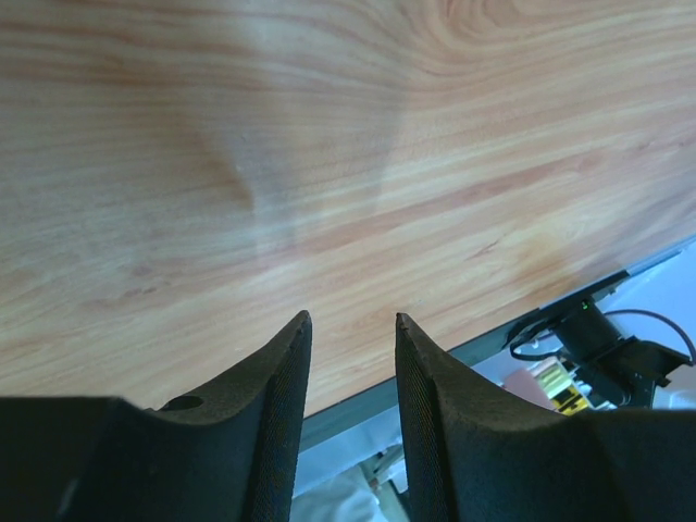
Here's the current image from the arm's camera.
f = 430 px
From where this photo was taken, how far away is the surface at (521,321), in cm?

50.0 cm

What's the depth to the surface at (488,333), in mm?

468 mm

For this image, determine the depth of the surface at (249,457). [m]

0.061 m

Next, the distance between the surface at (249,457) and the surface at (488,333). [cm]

44.1 cm

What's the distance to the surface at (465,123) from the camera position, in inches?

5.9 in

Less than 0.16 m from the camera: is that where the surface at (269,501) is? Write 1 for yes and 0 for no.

1

